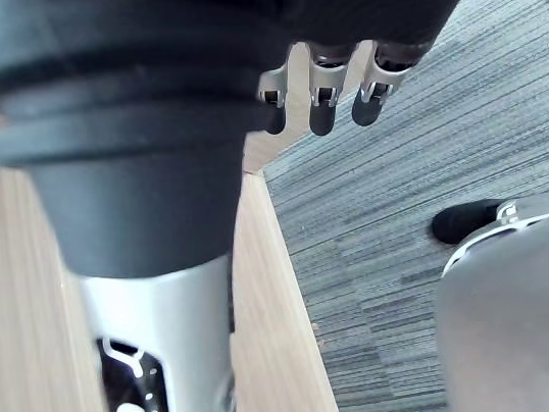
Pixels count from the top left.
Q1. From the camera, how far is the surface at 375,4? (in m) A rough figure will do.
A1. 0.07 m

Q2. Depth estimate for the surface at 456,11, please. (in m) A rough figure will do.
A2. 0.54 m

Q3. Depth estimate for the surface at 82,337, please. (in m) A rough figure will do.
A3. 0.27 m

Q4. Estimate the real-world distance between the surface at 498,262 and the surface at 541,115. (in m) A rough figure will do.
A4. 0.46 m

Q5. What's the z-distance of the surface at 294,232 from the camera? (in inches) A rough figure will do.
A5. 27 in

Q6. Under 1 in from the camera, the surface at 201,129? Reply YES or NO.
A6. NO

